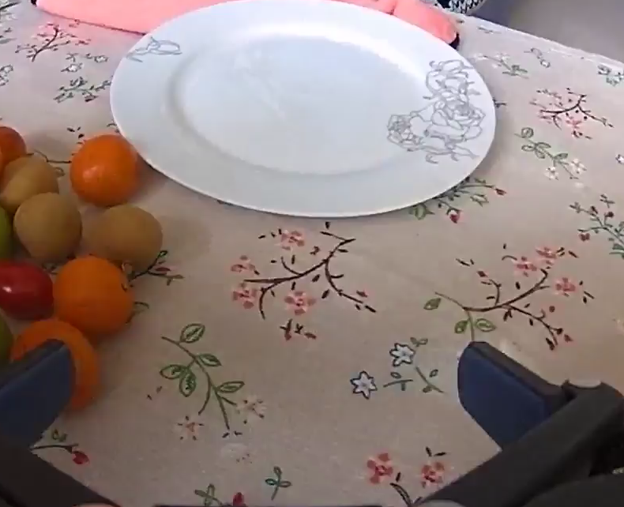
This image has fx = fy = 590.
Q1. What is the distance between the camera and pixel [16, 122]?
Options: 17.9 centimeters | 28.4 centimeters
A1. 28.4 centimeters

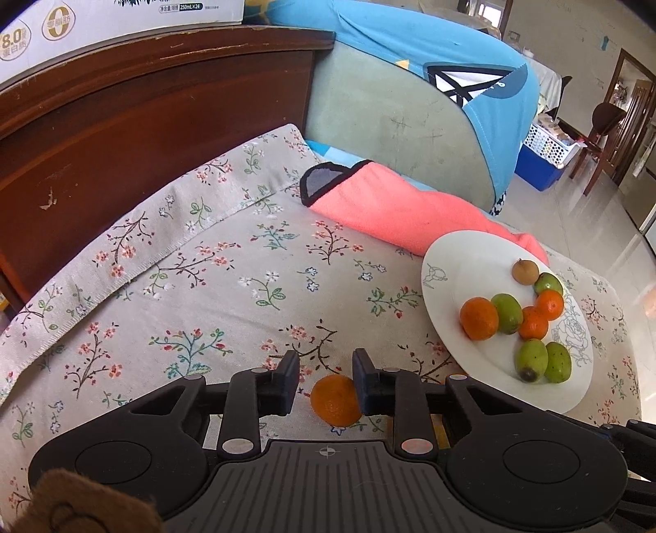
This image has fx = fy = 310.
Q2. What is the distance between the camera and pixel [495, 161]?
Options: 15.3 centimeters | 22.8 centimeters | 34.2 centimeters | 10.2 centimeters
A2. 34.2 centimeters

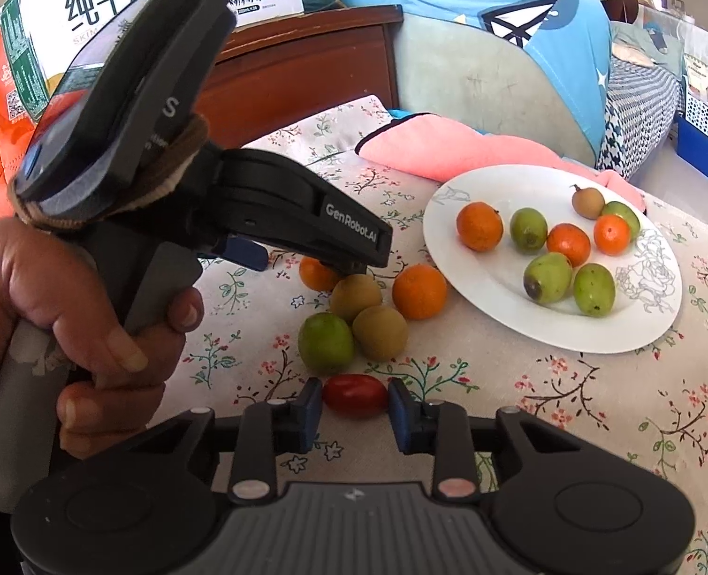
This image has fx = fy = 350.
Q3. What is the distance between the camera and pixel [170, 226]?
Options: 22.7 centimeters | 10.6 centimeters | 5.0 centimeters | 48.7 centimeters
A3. 10.6 centimeters

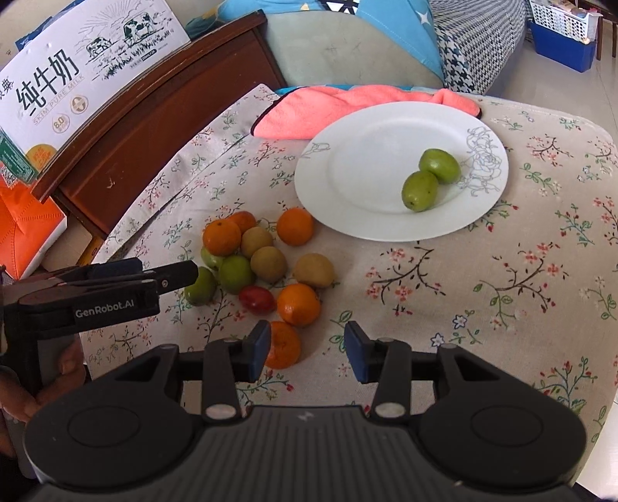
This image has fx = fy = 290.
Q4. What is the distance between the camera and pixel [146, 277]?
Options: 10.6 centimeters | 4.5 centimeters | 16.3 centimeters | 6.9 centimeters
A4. 16.3 centimeters

